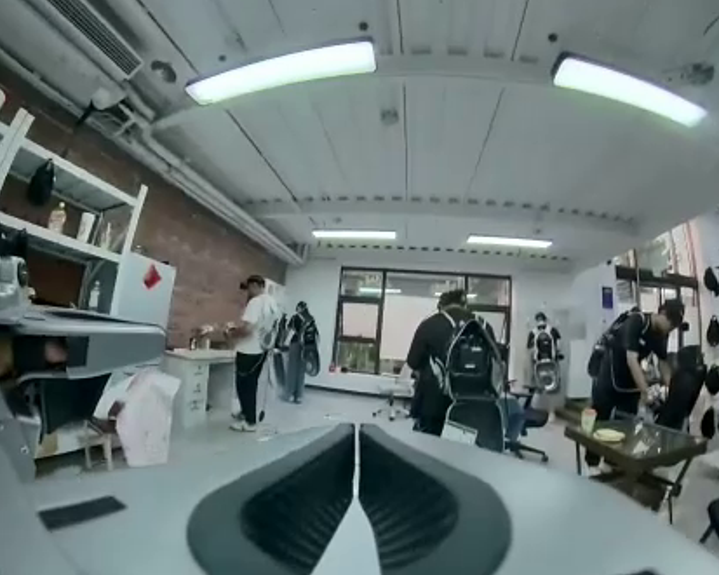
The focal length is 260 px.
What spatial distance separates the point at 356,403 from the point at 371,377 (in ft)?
2.653

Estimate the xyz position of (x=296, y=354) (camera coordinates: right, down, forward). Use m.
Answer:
(-0.948, 1.015, 3.844)

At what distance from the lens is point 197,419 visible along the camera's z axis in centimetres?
238.2

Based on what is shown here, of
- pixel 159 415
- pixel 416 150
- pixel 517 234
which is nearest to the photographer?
pixel 159 415

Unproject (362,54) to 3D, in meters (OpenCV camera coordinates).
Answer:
(0.021, -1.242, 1.145)

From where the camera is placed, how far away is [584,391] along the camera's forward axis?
376.4 centimetres

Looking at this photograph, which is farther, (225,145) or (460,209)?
(460,209)

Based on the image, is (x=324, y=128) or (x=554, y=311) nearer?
(x=324, y=128)

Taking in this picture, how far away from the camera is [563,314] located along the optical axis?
4265 millimetres

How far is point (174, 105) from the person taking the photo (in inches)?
69.61

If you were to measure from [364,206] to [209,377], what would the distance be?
2.959 metres

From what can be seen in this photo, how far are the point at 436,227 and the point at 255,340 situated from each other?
10.150ft

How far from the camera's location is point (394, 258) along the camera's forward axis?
5.081 m

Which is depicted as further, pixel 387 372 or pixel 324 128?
pixel 387 372

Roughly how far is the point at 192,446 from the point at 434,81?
3363mm

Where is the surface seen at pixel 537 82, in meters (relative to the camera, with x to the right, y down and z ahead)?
(1.103, -1.280, 1.218)

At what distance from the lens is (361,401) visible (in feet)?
14.165

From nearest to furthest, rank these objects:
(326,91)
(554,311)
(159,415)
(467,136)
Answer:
(159,415)
(326,91)
(467,136)
(554,311)

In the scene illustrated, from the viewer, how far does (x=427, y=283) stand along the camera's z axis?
4990mm

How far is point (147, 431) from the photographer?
47.16 inches

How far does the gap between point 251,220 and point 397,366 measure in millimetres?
3634

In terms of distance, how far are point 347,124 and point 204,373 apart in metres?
2.898

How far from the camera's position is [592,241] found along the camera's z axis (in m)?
3.521
